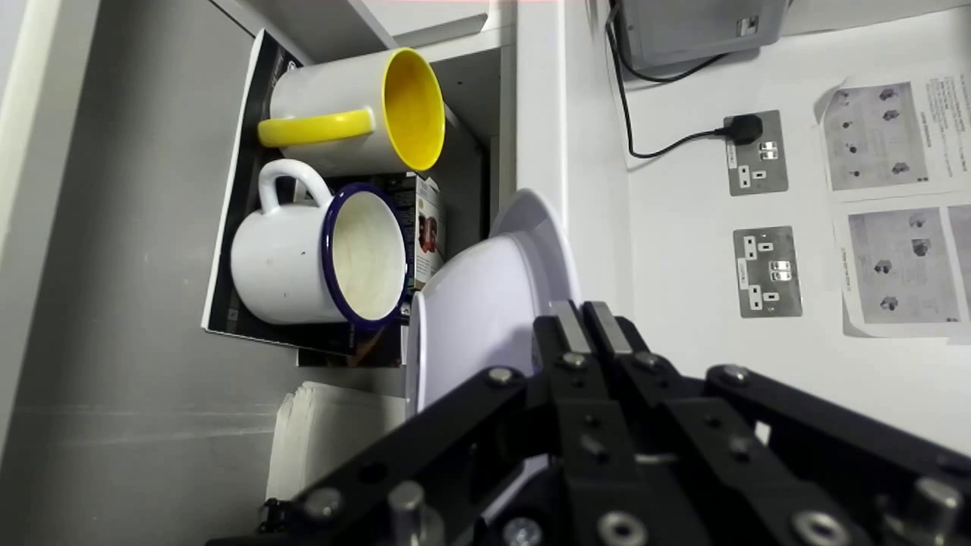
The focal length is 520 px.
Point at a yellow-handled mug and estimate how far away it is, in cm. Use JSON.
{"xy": [355, 122], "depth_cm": 31.5}
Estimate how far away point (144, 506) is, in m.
0.27
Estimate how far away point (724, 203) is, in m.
0.87
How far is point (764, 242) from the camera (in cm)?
83.6
